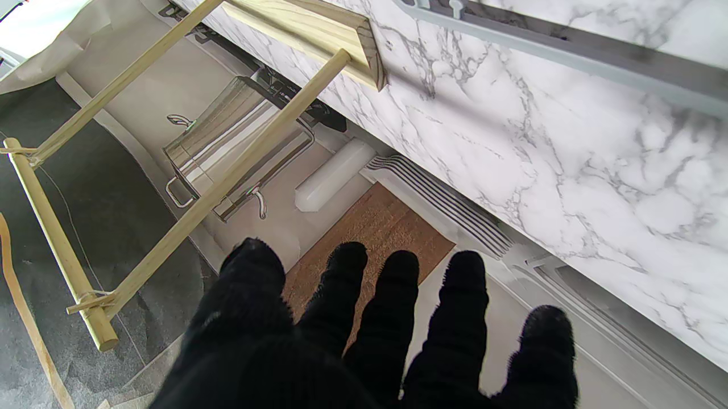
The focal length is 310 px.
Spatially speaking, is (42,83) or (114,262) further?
(42,83)

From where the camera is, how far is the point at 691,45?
125 millimetres

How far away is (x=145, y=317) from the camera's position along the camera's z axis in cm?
50.7

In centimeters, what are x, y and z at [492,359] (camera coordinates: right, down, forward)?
(17.1, 17.9, 39.0)

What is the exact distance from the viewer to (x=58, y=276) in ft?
1.893

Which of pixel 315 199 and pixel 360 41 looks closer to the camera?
pixel 360 41

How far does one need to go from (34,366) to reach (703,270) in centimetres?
89.1

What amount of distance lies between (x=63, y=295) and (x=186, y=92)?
0.466 metres

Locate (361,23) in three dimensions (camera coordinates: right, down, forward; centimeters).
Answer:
(0.4, -16.8, 26.8)

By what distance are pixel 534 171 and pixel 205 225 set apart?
1.657ft

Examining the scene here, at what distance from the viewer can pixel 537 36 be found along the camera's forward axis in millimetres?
161

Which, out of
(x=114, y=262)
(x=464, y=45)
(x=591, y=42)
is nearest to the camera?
(x=591, y=42)

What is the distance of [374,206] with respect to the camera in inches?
19.33

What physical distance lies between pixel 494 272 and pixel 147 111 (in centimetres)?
77.3

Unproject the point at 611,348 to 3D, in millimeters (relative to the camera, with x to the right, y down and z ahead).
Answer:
(303, 157, 367)

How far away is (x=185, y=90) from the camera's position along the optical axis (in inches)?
27.07

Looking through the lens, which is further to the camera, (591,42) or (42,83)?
(42,83)

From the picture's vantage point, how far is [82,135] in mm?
697

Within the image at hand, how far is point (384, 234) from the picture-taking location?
1.549 ft

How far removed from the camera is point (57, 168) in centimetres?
69.2

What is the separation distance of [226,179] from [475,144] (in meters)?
0.246

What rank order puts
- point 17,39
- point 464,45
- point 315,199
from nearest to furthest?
point 464,45 → point 315,199 → point 17,39

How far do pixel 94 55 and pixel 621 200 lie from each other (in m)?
1.032
